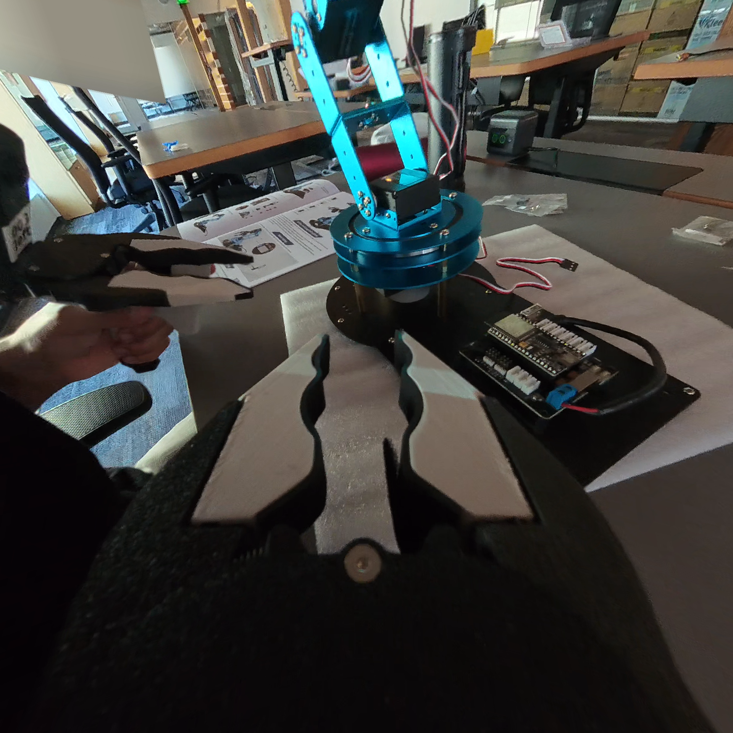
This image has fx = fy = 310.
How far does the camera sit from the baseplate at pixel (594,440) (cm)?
Approximately 16.9 centimetres.

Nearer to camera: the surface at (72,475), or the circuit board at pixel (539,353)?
The closer one is the circuit board at pixel (539,353).

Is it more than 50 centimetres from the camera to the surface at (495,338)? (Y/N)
N

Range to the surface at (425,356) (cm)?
The surface at (425,356) sits about 11.4 centimetres away.

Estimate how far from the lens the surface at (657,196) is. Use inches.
15.0 inches or so.

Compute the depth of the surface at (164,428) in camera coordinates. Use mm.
About 1172 millimetres from the camera.

